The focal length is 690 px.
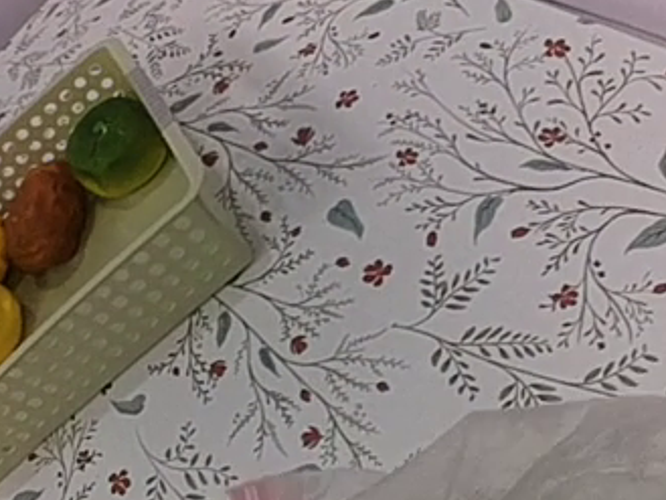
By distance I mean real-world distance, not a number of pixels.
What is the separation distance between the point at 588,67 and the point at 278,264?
0.232m

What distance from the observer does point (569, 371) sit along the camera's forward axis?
323mm

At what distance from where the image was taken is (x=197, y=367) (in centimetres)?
40.9

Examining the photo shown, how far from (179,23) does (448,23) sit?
0.863 feet

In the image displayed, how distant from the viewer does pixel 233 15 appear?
577 millimetres

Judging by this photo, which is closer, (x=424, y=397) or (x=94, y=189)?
(x=424, y=397)

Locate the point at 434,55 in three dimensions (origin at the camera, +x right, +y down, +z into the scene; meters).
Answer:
(0.068, -0.135, 0.463)

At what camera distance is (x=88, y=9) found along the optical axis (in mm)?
700

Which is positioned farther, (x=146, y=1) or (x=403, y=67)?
(x=146, y=1)

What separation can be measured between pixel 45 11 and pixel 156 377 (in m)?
0.547

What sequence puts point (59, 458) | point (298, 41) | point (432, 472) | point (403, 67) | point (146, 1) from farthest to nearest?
1. point (146, 1)
2. point (298, 41)
3. point (403, 67)
4. point (59, 458)
5. point (432, 472)

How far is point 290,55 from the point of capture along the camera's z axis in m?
0.520

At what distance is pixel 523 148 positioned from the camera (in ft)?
1.308

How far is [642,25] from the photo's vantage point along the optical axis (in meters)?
0.427

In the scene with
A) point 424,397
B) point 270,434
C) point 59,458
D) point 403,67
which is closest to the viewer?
point 424,397

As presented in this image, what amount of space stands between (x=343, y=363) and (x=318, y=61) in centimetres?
24.1

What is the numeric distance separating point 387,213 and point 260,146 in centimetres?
11.9

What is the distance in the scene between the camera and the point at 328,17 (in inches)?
20.76

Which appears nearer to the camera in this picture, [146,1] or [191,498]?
[191,498]

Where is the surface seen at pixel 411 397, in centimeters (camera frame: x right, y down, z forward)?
(4.1, 7.6, 34.8)

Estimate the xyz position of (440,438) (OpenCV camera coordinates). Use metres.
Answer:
(0.053, 0.093, 0.332)

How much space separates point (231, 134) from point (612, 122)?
26.5 centimetres

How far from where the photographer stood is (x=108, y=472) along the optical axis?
39.6 cm
